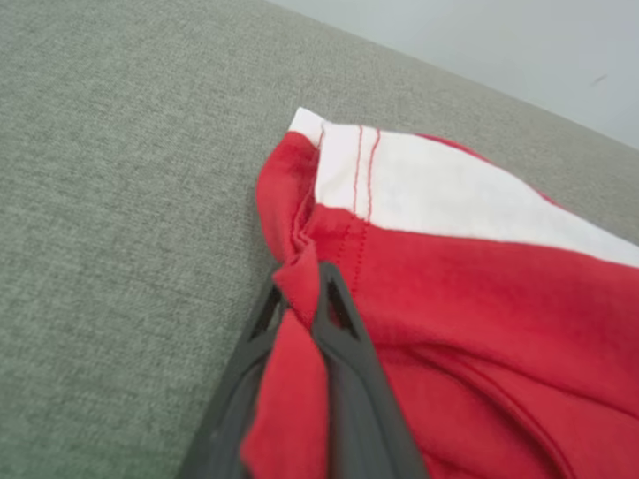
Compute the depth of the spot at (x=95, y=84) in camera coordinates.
about 146 mm
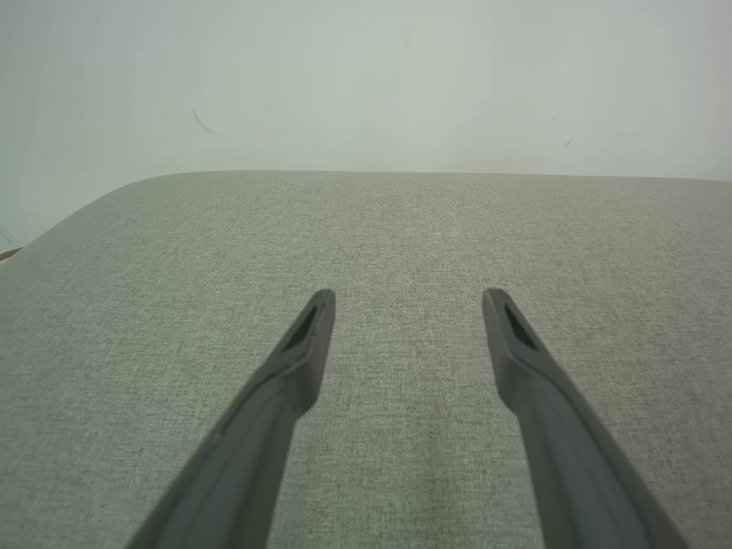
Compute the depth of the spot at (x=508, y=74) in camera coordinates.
about 516 mm
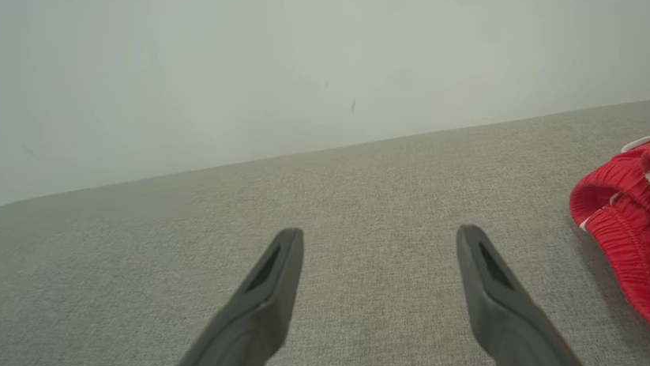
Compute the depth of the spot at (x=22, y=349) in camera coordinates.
about 259 mm
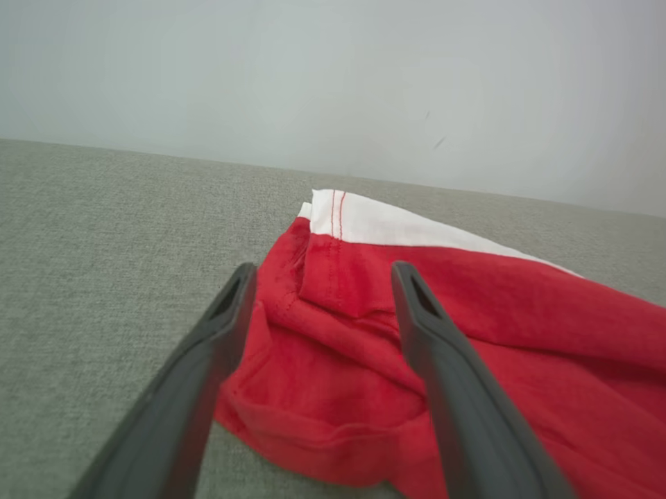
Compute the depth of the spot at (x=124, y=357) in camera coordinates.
about 106 mm
